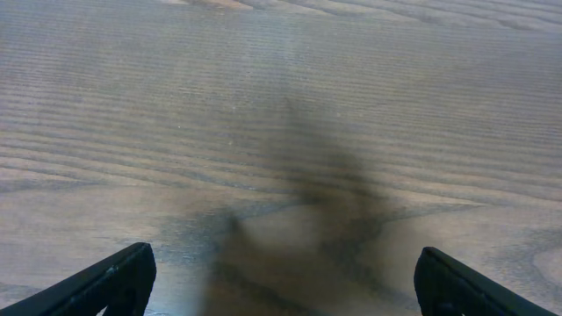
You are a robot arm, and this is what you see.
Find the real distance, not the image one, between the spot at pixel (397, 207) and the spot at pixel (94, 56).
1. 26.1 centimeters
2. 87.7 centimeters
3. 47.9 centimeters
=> 1. 26.1 centimeters
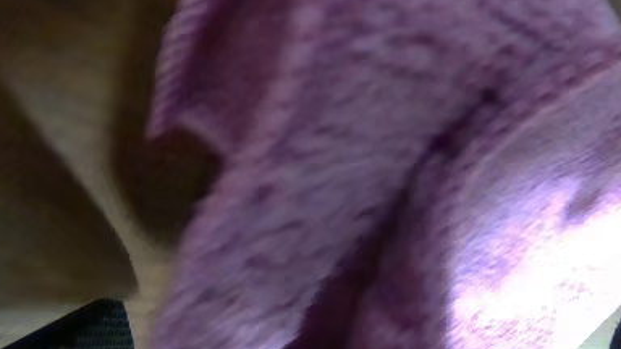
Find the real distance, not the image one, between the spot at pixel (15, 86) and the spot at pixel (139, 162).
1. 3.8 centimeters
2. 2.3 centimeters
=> 2. 2.3 centimeters
